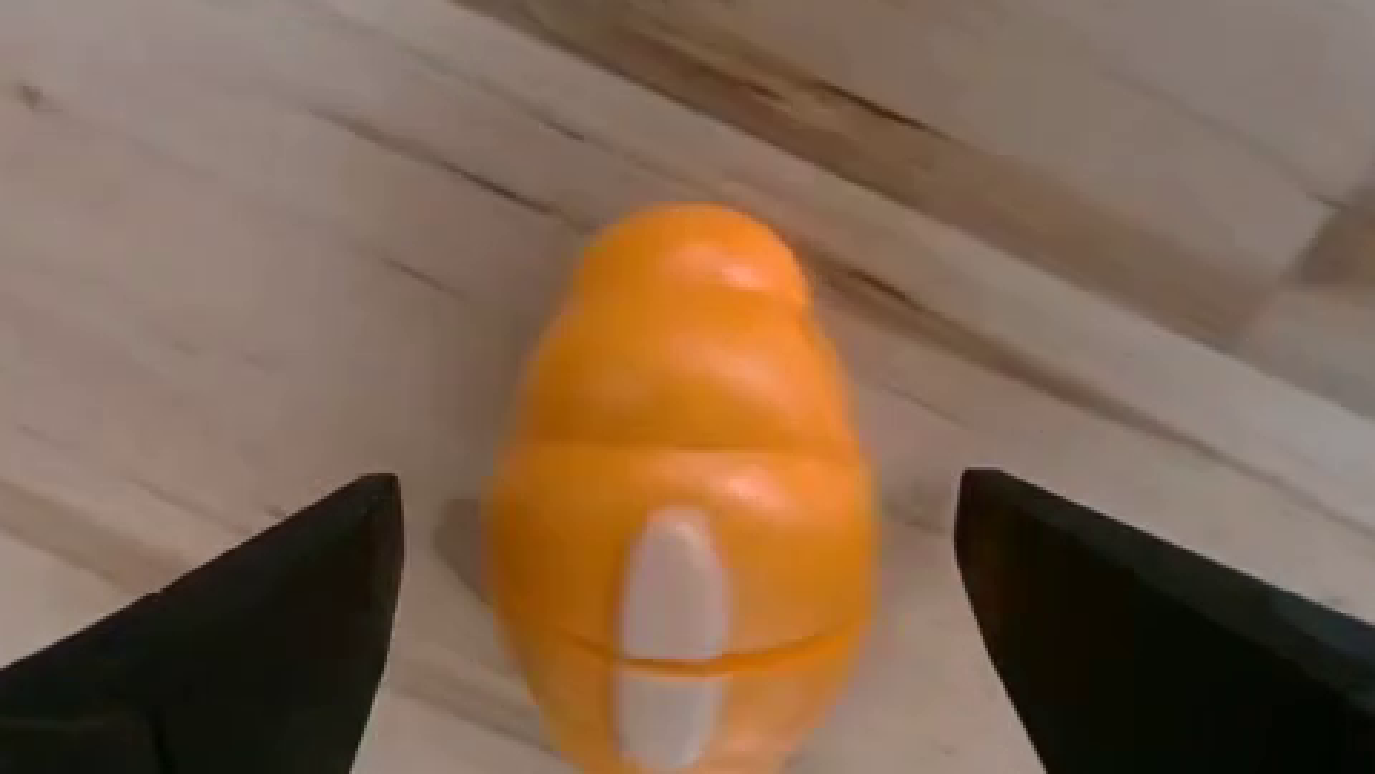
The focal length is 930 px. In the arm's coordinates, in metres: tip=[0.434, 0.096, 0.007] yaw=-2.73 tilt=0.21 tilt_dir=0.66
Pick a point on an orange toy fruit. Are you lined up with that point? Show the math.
Orange toy fruit: pixel (683, 531)
Where the gripper would land: (691, 510)
Gap right in the image ≈ 0.002 m
Gap up in the image ≈ 0.011 m (as if seen from straight overhead; perspective puts the point's pixel below the landing spot)
Image right, in the arm's axes = (cos(yaw), sin(yaw)) = (cos(-2.73), sin(-2.73)) = (-0.916, -0.400)
Image up, in the arm's axes = (-sin(yaw), cos(yaw)) = (0.400, -0.916)
Move = gap right × image right + gap up × image up = 0.002 × (-0.916, -0.400) + 0.011 × (0.400, -0.916) = (0.003, -0.011) m
Target = tip + move = (0.434, 0.096) + (0.003, -0.011) = (0.437, 0.085) m
Length of the move = √(0.003² + (-0.011)²) = 0.011 m
Lined up (within 0.02 m)? 0.011 < 0.02, so yes
